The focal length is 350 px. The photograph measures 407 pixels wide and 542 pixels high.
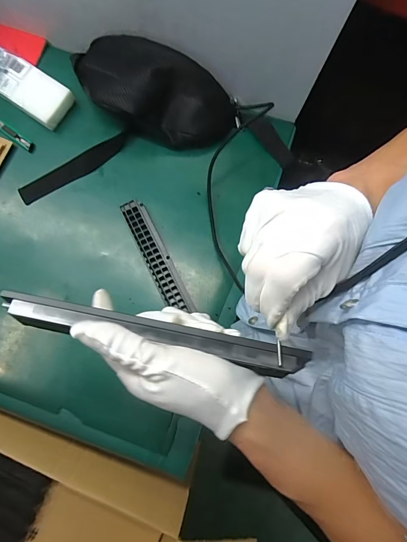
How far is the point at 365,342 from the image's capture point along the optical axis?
20.4cm

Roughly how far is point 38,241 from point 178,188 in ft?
0.834

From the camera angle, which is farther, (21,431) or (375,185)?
(21,431)

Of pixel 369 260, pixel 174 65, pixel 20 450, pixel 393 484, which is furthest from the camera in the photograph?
pixel 20 450

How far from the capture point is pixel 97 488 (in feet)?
1.857

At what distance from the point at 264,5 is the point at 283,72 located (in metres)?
0.108

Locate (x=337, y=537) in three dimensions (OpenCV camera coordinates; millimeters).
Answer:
(93, 186, 250)

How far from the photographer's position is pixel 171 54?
0.522 m

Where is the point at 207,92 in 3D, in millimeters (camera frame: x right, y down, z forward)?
(6, -289, 554)

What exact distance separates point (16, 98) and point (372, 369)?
655 mm

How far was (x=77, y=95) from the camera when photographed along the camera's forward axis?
603mm

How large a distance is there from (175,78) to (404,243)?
45.7 centimetres

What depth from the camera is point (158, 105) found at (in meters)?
0.530

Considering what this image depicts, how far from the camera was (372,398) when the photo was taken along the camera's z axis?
191mm

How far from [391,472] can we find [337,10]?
0.522m

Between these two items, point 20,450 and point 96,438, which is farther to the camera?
point 20,450

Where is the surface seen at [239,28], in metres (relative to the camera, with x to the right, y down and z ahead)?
(0.050, -0.341, 0.481)

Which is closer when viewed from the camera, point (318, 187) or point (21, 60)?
point (318, 187)

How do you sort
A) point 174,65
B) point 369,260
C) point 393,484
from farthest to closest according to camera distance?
1. point 174,65
2. point 369,260
3. point 393,484

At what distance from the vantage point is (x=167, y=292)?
541 millimetres

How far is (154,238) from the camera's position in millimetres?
561

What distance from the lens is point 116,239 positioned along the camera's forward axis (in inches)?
23.20

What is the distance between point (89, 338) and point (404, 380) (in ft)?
0.601
